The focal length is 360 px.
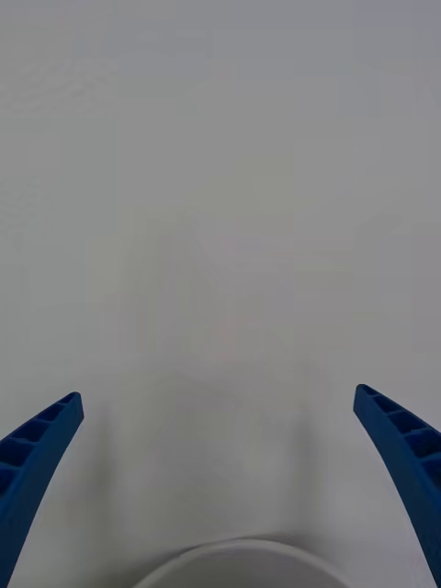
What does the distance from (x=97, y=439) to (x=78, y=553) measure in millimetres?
94

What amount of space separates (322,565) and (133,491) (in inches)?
5.28

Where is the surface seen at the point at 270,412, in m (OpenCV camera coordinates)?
(0.033, 0.071, 0.222)

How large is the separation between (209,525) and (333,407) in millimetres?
116

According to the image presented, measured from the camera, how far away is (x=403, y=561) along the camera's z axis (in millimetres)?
275

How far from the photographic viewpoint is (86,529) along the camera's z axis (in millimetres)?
228

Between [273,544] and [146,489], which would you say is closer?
[146,489]

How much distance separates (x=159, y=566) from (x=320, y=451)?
5.37 inches

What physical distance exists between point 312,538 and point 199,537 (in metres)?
0.083

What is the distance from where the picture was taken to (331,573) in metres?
0.230

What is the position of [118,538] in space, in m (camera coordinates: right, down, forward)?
(-0.065, 0.160, 0.236)

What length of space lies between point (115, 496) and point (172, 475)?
1.49 inches

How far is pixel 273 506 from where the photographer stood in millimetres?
243

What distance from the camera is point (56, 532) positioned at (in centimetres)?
22.6

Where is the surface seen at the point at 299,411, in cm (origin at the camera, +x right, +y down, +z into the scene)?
(5.1, 7.1, 22.5)

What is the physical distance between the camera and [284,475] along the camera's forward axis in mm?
233

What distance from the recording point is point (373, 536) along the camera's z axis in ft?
0.877

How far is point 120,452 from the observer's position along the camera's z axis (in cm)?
21.3

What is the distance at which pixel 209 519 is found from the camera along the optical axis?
0.240 metres

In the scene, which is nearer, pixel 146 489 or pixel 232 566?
pixel 146 489

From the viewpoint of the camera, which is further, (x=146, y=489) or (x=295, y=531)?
(x=295, y=531)
